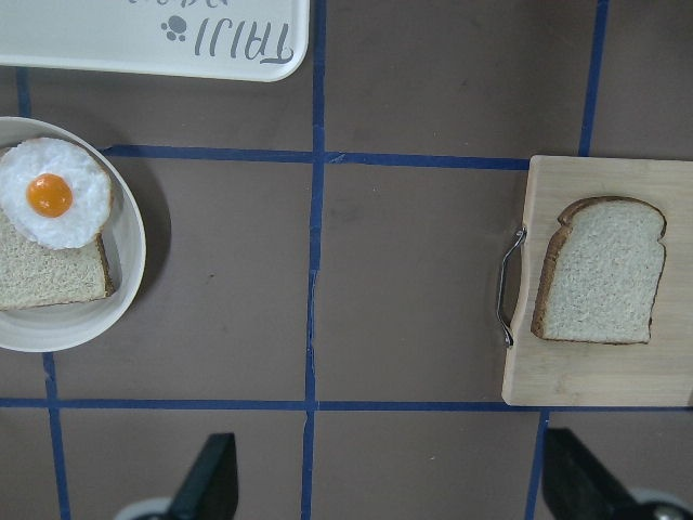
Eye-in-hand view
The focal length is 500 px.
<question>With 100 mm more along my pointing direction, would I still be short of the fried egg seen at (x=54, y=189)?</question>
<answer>yes</answer>
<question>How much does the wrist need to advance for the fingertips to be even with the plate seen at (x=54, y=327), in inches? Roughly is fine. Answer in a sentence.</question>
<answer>For the fingertips to be even with the plate seen at (x=54, y=327), the arm must advance 11 in.</answer>
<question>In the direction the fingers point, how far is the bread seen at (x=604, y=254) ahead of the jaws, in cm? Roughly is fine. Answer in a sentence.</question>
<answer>Along where the gripper points, the separation between its tips and the bread seen at (x=604, y=254) is 29 cm.</answer>
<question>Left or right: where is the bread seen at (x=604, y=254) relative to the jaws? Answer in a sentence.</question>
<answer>Relative to my fingers, the bread seen at (x=604, y=254) is on my right.</answer>
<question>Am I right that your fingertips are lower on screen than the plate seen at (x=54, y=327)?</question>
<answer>Yes.</answer>
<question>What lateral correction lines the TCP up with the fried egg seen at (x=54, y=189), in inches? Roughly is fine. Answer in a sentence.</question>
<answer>For the fingers to line up with the fried egg seen at (x=54, y=189), the hand should shift 10 in to the left.</answer>
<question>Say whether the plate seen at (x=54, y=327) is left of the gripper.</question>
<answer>yes</answer>
